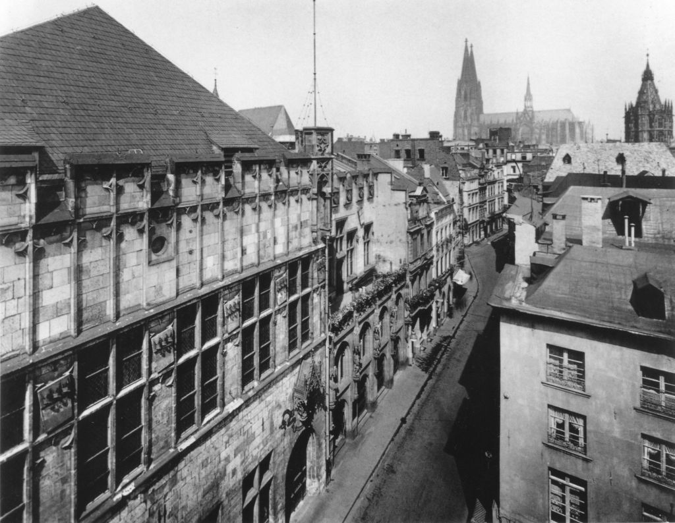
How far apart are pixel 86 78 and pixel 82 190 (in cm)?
736

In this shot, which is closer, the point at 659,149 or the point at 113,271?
the point at 113,271

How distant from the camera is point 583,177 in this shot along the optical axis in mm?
42906

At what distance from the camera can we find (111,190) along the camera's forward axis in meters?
10.2

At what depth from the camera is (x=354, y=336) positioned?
25.3 metres

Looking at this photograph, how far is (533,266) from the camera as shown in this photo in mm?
21344

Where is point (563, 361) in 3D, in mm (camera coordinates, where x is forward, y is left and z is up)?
(17547, -9018, -4004)

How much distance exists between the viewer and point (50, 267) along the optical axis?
358 inches

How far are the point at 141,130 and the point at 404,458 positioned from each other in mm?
20772

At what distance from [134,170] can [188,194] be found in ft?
6.11

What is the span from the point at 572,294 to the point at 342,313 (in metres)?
10.8

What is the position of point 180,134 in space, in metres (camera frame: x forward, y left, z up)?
(16.69, 5.95, 4.81)

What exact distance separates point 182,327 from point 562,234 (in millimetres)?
19010

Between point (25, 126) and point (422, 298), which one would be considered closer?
point (25, 126)

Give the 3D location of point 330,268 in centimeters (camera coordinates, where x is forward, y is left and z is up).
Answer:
(2556, 40, -40)

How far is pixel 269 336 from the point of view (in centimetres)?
1700

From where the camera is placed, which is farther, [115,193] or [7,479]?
[115,193]

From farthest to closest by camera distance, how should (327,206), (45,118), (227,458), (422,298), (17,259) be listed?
(422,298) → (327,206) → (227,458) → (45,118) → (17,259)

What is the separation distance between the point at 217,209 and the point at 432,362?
2645 cm

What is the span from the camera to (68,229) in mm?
9352

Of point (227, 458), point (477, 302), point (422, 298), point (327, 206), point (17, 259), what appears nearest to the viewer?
point (17, 259)

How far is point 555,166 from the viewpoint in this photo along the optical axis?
186 ft

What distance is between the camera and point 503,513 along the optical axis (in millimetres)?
18906
